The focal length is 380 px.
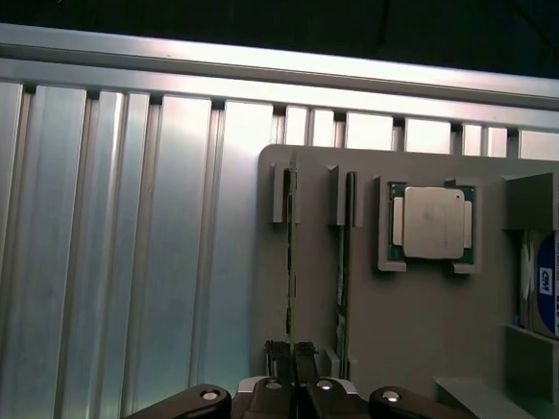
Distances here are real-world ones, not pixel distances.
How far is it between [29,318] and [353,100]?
24.6 centimetres

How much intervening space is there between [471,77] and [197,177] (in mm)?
197

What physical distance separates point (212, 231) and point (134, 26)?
106.3cm

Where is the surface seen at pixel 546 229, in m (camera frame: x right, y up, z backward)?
(0.148, -0.011, -0.211)

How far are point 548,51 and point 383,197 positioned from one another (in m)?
1.319

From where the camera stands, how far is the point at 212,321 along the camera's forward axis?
23.4 cm

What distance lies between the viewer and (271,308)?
231 millimetres

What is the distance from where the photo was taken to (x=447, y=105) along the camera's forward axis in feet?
0.835

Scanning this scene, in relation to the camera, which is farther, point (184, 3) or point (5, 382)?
point (184, 3)

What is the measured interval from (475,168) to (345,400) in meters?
0.198

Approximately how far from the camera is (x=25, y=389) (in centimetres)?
22.3

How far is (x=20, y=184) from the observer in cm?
23.0

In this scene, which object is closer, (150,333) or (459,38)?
(150,333)

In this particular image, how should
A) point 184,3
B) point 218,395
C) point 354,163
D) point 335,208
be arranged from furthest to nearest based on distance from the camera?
point 184,3
point 354,163
point 335,208
point 218,395

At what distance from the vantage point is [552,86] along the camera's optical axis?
26.2 centimetres

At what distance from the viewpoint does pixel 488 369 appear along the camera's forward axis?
238mm

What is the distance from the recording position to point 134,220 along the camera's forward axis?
23.5 cm

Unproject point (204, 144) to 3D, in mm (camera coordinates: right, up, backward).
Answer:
(-48, 41, -241)

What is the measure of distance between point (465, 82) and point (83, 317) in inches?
11.49

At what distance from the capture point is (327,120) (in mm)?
248

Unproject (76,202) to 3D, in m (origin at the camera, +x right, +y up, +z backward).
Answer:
(-0.127, 0.005, -0.232)

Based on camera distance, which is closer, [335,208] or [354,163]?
[335,208]

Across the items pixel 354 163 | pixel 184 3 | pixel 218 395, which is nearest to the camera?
pixel 218 395
